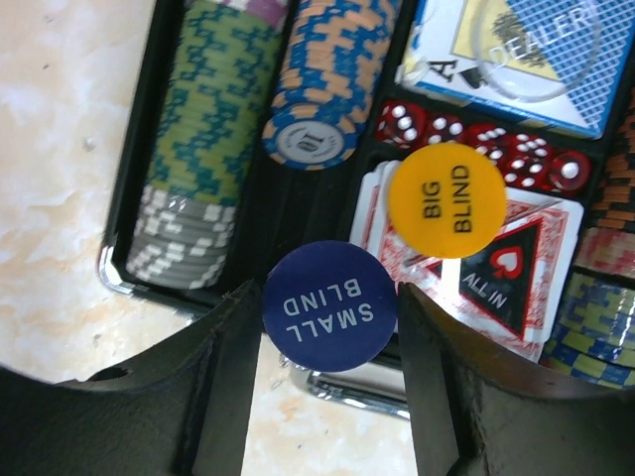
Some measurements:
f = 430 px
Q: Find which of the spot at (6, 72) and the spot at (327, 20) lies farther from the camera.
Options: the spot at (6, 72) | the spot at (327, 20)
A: the spot at (6, 72)
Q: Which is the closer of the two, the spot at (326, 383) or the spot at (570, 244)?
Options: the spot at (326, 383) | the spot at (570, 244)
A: the spot at (570, 244)
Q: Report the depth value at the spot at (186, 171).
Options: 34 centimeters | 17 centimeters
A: 17 centimeters
